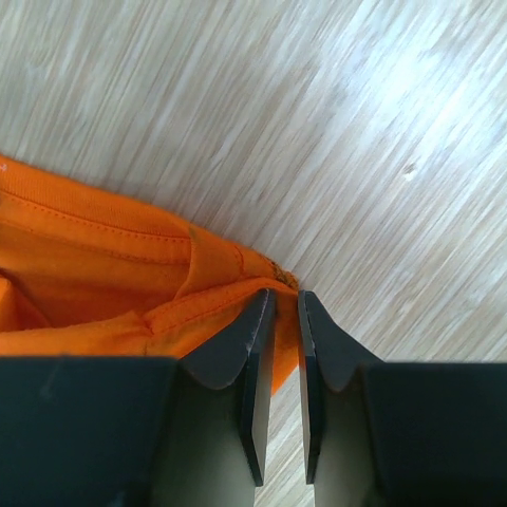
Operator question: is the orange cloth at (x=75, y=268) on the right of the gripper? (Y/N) N
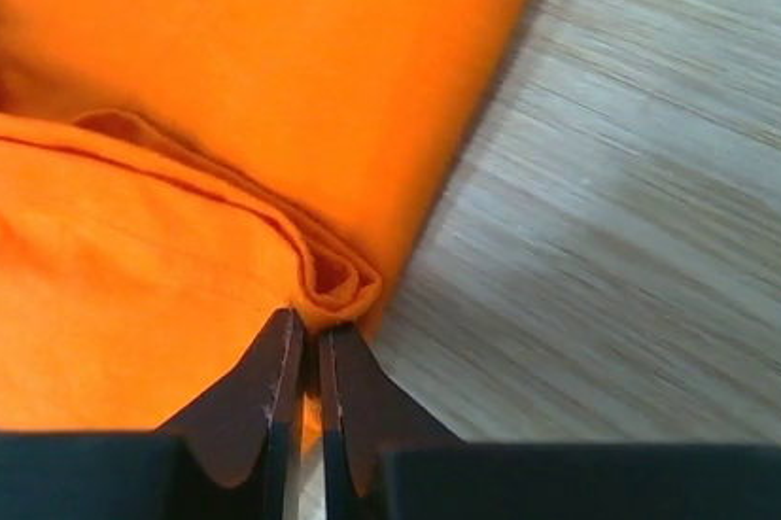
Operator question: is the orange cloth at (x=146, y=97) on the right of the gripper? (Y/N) N
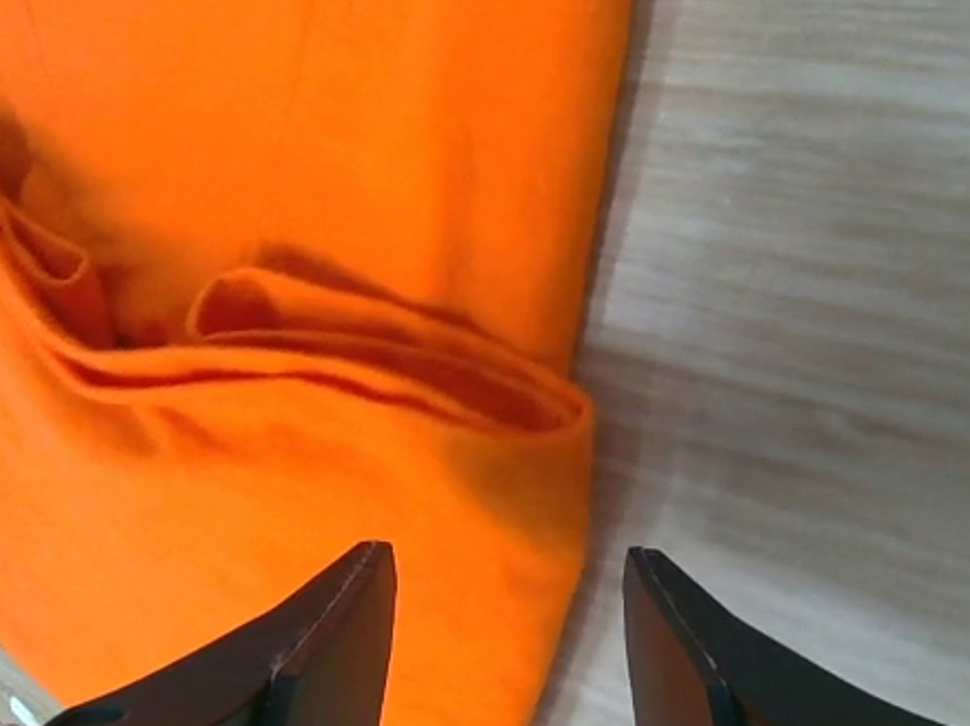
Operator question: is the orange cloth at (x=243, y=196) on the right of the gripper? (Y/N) N
